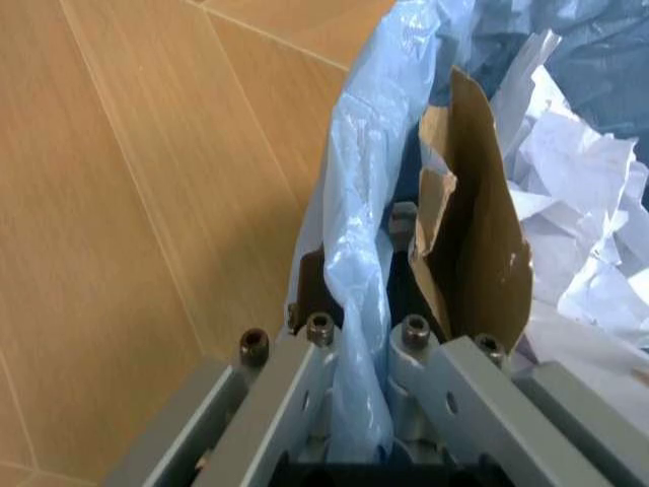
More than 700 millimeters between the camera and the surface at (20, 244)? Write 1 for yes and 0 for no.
0
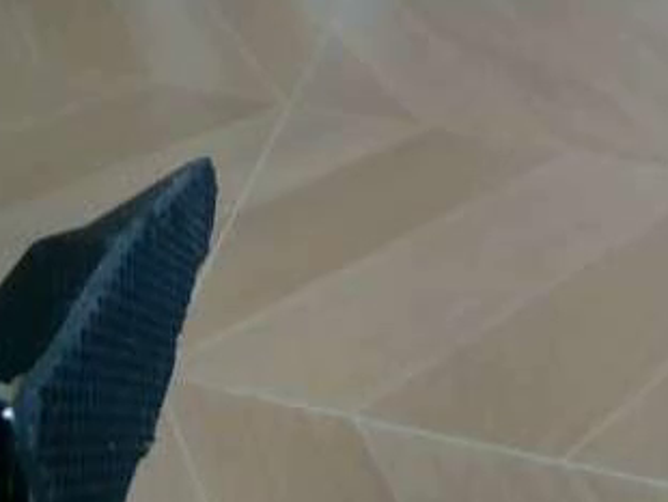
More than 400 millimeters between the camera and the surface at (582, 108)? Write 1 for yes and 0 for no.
1
